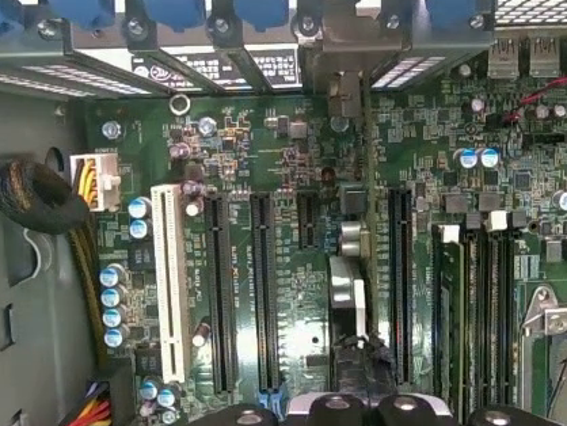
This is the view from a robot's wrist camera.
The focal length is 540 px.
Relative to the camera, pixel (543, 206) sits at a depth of 0.235 m.
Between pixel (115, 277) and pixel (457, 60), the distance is 0.171 m.
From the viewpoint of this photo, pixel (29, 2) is 0.125 m away.
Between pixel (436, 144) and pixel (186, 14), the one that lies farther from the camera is pixel (436, 144).
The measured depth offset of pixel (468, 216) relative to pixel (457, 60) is 0.077 m.
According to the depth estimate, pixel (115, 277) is 0.242 m from the camera.
